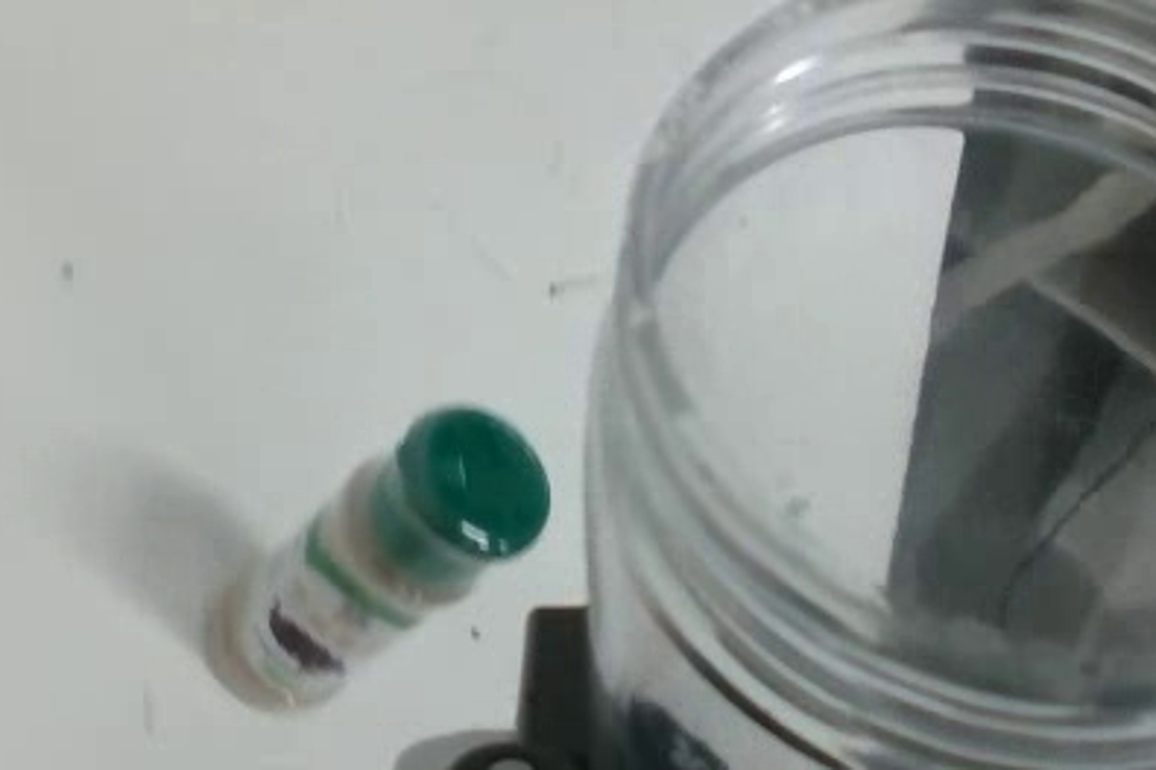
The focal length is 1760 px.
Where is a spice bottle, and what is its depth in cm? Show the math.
Location: (452, 505)
Edges: (333, 501), (425, 614)
Span in the image = sqrt((425 - 333)^2 + (614 - 501)^2) = 146 px
Real span: about 3.3 cm
Depth = focal length * real span / span in the image = 1760 * 3.3 / 146 = 39.8 cm
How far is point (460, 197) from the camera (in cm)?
56.8
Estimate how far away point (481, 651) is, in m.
0.493
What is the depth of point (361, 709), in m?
0.464
